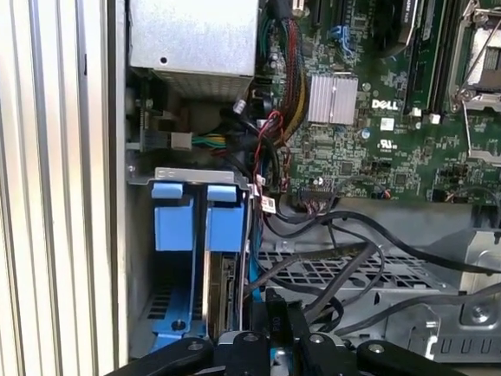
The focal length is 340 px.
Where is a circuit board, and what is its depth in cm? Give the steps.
Position in the image: (417, 156)
Opposite edges: (403, 200), (413, 41)
Size in the image = √((413 − 403)² + (200 − 41)²) = 159 px
Physical size ≈ 15.3 cm
Depth = focal length × physical size ÷ size in the image = 340 × 15.3 ÷ 159 = 32.7 cm
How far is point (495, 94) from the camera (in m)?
0.331
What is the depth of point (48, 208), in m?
0.330
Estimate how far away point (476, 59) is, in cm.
30.7
